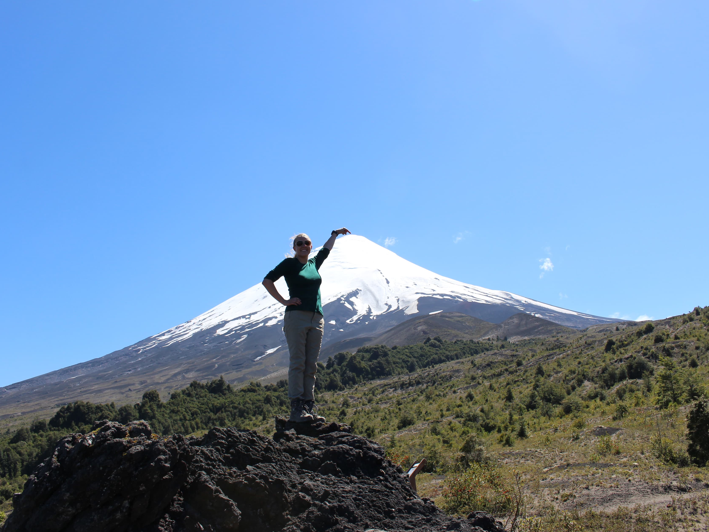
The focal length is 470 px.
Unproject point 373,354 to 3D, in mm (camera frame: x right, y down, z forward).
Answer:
(1883, 9085, 47745)

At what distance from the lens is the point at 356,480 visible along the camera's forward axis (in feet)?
11.5

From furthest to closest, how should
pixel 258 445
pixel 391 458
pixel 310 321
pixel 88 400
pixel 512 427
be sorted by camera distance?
pixel 88 400 → pixel 512 427 → pixel 391 458 → pixel 310 321 → pixel 258 445

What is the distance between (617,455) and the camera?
375 inches

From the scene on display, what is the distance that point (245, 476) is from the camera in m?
3.02

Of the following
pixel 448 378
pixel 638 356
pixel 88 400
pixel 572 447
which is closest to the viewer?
pixel 572 447

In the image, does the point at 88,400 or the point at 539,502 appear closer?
the point at 539,502

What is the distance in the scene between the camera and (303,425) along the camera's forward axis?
422 centimetres

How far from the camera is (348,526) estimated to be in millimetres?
3040

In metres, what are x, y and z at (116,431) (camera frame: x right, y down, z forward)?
(-1.41, 0.99, 2.78)

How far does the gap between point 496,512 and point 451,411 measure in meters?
18.0

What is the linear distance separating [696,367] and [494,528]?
20.1 metres

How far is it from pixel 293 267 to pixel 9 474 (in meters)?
21.8

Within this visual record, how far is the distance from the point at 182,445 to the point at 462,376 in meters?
34.7

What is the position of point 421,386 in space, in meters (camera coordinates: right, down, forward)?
(4.83, 8.80, 34.09)

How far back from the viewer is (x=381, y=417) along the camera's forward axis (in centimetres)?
2412

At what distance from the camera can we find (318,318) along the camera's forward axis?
4.27 meters

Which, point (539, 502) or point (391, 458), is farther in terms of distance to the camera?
point (391, 458)

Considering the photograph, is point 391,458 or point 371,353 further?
point 371,353

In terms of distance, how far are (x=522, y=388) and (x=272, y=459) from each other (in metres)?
23.8

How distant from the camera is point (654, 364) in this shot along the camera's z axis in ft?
71.5

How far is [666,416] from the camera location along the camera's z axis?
12.3 m

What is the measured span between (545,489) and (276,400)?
25.0m
